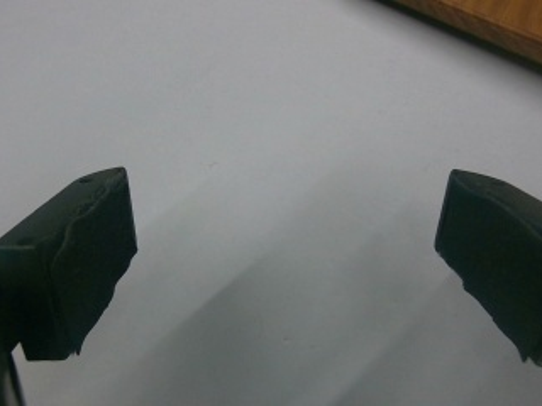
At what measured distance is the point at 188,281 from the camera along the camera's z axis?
121 mm

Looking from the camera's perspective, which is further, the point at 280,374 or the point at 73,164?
the point at 73,164

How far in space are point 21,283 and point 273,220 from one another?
0.261 ft

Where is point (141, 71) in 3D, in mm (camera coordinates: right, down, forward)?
(-66, -67, 184)

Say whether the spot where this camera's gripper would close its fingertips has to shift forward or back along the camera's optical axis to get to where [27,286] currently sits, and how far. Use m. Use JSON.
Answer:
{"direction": "back", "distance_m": 0.045}

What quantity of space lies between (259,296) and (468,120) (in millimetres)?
101

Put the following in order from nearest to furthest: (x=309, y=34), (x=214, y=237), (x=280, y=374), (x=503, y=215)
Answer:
1. (x=503, y=215)
2. (x=280, y=374)
3. (x=214, y=237)
4. (x=309, y=34)

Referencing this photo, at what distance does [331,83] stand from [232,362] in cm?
11.8

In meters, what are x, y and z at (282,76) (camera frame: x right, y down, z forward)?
(0.005, -0.057, 0.167)

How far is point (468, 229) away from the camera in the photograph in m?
0.085

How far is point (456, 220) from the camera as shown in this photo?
0.088 m

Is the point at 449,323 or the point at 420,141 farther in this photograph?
the point at 420,141

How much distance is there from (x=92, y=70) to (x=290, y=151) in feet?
0.408

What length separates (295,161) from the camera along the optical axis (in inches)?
5.52

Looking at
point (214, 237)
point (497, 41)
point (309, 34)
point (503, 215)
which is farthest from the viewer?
point (309, 34)

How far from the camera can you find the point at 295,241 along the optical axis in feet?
0.404

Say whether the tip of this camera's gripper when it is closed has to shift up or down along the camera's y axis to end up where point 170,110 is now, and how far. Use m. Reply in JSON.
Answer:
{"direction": "up", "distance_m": 0.037}

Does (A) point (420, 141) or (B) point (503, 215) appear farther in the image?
(A) point (420, 141)

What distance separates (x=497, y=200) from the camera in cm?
7.7

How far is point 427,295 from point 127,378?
9.2cm

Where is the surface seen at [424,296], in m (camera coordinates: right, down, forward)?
(0.045, 0.027, 0.108)

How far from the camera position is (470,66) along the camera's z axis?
0.153 meters

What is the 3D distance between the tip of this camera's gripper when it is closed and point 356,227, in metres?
0.033

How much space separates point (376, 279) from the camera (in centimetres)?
11.3

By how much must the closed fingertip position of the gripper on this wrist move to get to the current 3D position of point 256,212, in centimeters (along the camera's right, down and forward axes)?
(-0.7, 0.8, 2.3)

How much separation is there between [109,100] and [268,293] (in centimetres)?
12.6

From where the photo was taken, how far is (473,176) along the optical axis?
8.8 cm
